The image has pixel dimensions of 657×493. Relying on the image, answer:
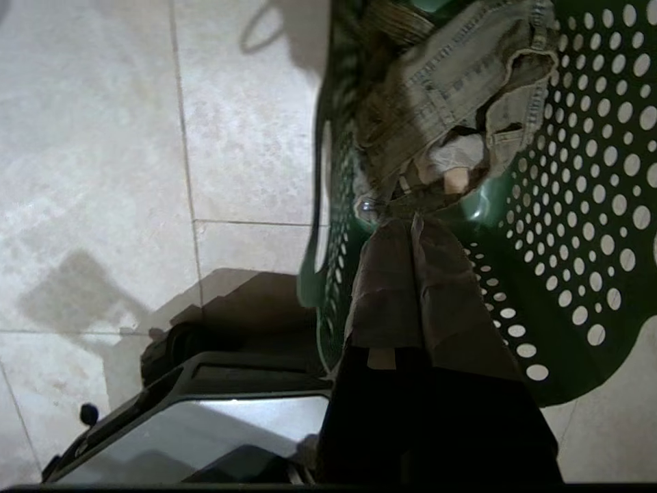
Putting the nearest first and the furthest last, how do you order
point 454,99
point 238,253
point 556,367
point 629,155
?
point 629,155, point 556,367, point 454,99, point 238,253

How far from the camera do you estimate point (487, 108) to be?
473mm

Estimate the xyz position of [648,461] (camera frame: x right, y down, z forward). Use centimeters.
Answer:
(67.0, 45.1, 86.0)

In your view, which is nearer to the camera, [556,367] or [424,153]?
[556,367]

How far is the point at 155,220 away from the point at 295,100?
0.875ft

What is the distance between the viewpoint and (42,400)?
2.661 feet

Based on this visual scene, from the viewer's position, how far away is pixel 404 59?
474 mm

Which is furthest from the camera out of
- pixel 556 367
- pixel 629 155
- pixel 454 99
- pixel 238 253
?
pixel 238 253

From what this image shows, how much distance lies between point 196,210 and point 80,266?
0.669 feet

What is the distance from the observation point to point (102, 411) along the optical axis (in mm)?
815

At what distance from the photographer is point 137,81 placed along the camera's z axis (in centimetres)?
58.1

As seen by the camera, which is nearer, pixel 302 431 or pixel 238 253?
pixel 302 431

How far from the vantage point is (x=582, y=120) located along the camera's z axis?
1.397ft

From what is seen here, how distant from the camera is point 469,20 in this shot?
0.453 meters

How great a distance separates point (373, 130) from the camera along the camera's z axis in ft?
1.686

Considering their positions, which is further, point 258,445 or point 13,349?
point 13,349

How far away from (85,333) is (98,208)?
0.223 meters

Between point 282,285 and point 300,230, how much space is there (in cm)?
9.9

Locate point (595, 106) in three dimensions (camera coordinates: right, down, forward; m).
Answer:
(0.259, -0.137, 0.406)

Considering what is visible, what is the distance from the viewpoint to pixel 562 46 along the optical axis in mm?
465

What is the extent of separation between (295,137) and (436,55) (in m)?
0.218

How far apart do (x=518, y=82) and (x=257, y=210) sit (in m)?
0.381

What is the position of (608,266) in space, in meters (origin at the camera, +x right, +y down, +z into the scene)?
(0.261, 0.018, 0.391)
